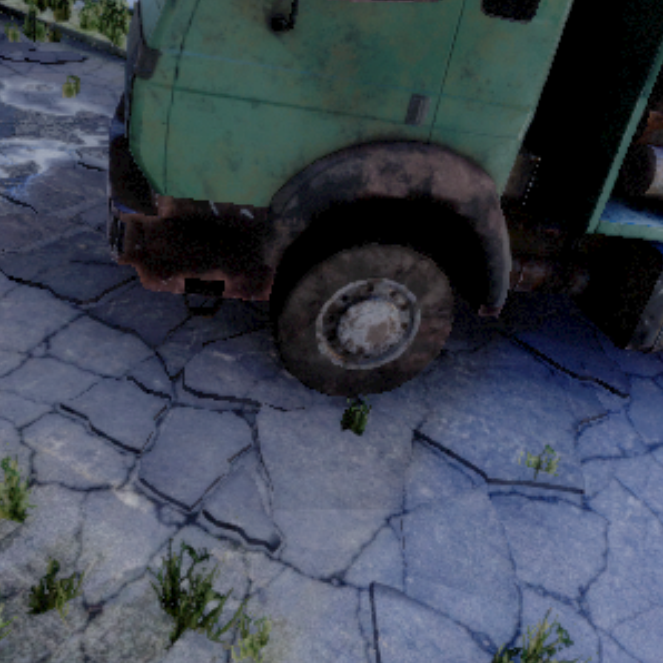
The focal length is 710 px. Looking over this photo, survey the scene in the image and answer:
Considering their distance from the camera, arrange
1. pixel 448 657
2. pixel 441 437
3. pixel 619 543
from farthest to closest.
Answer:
pixel 441 437 > pixel 619 543 > pixel 448 657

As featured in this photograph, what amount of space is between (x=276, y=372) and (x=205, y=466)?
3.54ft

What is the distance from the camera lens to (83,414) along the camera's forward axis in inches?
175

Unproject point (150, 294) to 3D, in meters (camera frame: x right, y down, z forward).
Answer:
(-1.45, -0.32, 5.74)

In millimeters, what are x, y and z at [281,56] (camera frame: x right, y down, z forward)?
(-267, -1471, 3658)

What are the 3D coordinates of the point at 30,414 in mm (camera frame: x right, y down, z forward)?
(-1812, 477, 4409)

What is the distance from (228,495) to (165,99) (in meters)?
2.20

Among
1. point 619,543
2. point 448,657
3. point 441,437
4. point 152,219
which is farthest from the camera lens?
point 441,437

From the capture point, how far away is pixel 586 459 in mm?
5170

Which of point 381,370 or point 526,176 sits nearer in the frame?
point 526,176

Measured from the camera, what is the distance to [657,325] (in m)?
5.15

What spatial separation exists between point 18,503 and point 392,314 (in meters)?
2.46

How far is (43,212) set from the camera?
6607 millimetres

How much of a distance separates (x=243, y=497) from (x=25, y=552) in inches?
44.7

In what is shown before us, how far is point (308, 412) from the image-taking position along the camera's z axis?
4.82 metres

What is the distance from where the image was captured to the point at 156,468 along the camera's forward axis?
4.21 m

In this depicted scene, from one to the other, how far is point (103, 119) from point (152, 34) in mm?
6134

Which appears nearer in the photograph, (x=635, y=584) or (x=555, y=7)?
(x=555, y=7)

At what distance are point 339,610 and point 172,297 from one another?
296cm

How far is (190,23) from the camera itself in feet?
11.4

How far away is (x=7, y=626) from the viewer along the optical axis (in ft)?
10.9

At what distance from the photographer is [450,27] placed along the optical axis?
3.75m
